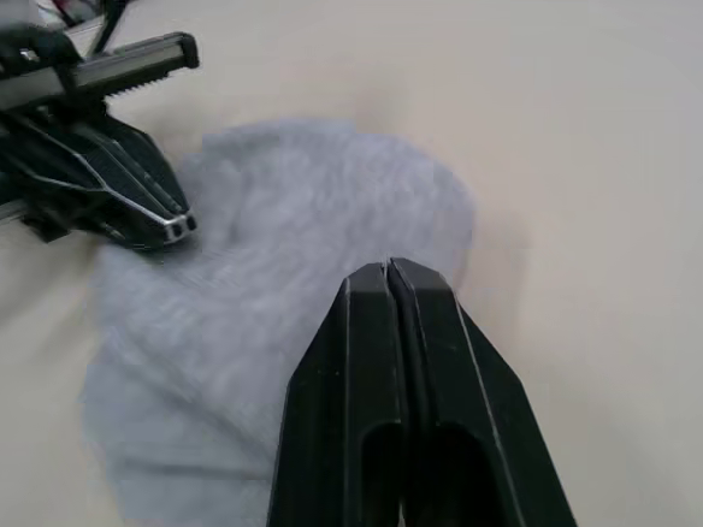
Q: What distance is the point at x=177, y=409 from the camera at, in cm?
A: 10 cm
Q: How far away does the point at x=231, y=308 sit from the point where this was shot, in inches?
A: 4 in
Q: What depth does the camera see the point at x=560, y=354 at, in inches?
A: 4 in
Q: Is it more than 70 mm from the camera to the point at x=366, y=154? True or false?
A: True
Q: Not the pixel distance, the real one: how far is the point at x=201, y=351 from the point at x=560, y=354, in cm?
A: 8 cm
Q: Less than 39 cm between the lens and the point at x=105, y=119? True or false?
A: True
